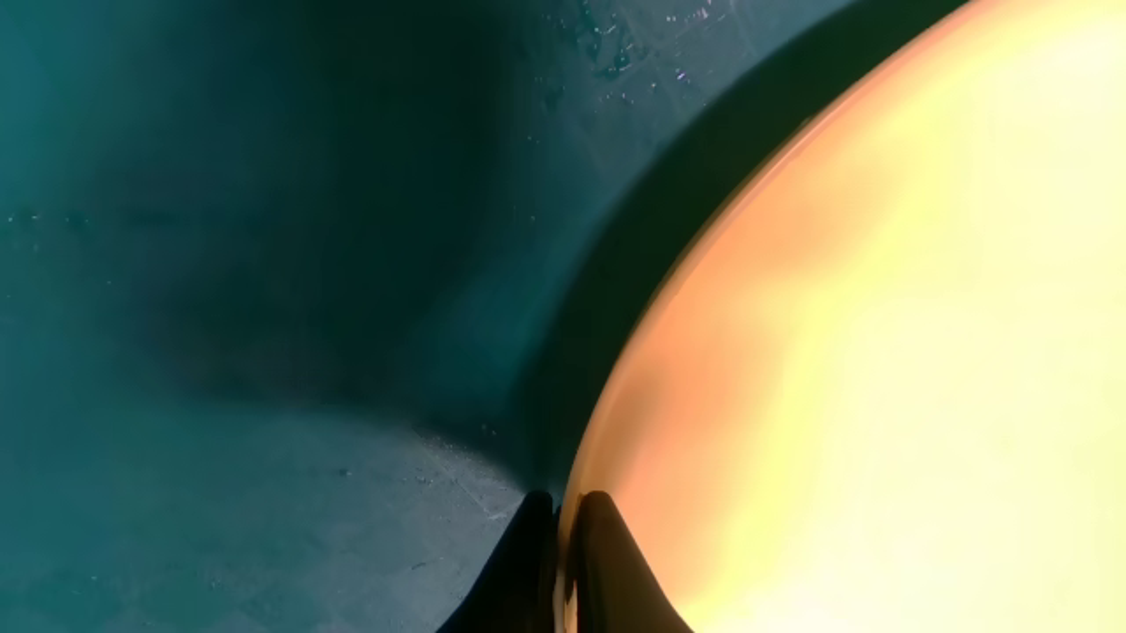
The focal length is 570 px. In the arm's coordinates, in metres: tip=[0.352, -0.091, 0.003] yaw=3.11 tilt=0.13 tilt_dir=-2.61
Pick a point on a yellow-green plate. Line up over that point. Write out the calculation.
Yellow-green plate: at (880, 354)
Where the gripper would land: (556, 490)
Gap right in the picture ≈ 0.058 m
Gap up in the picture ≈ 0.023 m
Picture right, in the arm's axes = (cos(yaw), sin(yaw)) = (cos(3.11), sin(3.11)) = (-1.000, 0.032)
Picture up, in the arm's axes = (-sin(yaw), cos(yaw)) = (-0.032, -1.000)
Move = gap right × picture right + gap up × picture up = 0.058 × (-1.000, 0.032) + 0.023 × (-0.032, -1.000) = (-0.059, -0.021) m
Goal = tip + move = (0.352, -0.091) + (-0.059, -0.021) = (0.293, -0.112) m
Distance to move = √((-0.059)² + (-0.021)²) = 0.063 m
Already lined up (within 0.02 m)? 0.063 ≥ 0.02, so no
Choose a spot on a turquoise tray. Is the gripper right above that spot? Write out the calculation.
Turquoise tray: at (213, 264)
Where the gripper would land: (556, 490)
Gap right in the picture ≈ -0.049 m
Gap up in the picture ≈ 0.043 m
Picture right, in the arm's axes = (cos(yaw), sin(yaw)) = (cos(3.11), sin(3.11)) = (-1.000, 0.032)
Picture up, in the arm's axes = (-sin(yaw), cos(yaw)) = (-0.032, -1.000)
Move = gap right × picture right + gap up × picture up = -0.049 × (-1.000, 0.032) + 0.043 × (-0.032, -1.000) = (0.048, -0.045) m
Goal = tip + move = (0.352, -0.091) + (0.048, -0.045) = (0.400, -0.136) m
Distance to move = √(0.048² + (-0.045)²) = 0.066 m
Lined up (within 0.02 m)? 0.066 ≥ 0.02, so no
